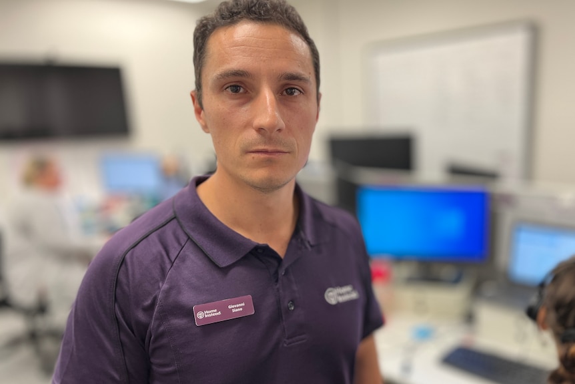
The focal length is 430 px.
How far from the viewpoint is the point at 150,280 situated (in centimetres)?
75

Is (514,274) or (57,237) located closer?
(514,274)

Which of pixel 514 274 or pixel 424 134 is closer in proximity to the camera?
pixel 514 274

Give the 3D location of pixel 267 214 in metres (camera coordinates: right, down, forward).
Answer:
(-0.04, 0.04, 0.87)

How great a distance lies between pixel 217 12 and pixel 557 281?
3.08ft

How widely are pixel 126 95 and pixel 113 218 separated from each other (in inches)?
48.0

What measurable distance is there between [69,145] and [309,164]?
8.45 feet

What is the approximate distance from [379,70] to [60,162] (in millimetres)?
3036

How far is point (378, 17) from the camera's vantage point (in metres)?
3.87

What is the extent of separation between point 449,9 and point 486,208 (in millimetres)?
2332

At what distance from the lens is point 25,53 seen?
11.6 ft

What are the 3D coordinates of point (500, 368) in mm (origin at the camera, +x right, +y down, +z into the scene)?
(711, 588, 1431)

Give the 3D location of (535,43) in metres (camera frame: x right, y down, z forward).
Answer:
(1.76, -1.05, 3.04)

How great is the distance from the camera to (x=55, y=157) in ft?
12.6

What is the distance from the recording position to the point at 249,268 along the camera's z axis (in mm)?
811

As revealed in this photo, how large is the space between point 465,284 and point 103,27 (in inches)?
145

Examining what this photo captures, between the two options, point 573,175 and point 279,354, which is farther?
point 573,175

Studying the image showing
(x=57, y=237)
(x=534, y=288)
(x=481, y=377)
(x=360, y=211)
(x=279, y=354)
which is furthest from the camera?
(x=57, y=237)

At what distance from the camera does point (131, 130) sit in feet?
13.7

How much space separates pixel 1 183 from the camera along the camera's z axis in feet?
11.6

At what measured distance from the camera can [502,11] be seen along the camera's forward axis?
10.4ft

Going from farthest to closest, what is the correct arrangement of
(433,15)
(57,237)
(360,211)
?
(433,15) > (57,237) > (360,211)

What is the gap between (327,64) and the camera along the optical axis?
13.9 ft
